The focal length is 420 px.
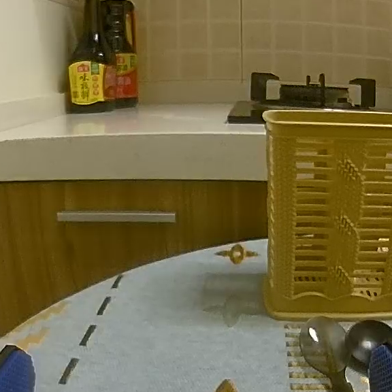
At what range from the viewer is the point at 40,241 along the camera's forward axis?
1.618 feet

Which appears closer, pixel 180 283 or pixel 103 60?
pixel 180 283

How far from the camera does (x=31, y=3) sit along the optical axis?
25.40 inches

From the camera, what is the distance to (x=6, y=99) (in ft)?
1.950

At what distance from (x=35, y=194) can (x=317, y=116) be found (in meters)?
0.333

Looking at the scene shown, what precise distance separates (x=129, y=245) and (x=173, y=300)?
6.41 inches

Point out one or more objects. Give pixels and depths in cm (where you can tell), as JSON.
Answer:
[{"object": "dark metal spoon", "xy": [363, 346]}, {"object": "tan slatted utensil basket", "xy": [385, 217], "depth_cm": 26.2}, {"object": "kitchen counter", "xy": [95, 135], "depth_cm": 43.7}]

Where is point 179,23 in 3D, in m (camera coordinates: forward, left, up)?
(0.947, 0.040, 0.414)

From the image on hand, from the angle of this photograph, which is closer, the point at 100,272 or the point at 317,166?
the point at 317,166

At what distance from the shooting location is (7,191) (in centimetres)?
47.5

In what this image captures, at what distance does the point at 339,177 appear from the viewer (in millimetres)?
258

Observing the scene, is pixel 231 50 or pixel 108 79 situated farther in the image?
pixel 231 50

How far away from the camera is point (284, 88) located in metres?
0.705

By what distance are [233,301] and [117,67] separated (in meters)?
0.628

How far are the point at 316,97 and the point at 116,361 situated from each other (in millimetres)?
548

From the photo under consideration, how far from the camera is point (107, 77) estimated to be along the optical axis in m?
0.760

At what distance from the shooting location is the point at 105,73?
0.753m

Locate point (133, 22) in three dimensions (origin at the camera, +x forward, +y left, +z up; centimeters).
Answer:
(86.1, 13.8, 38.2)
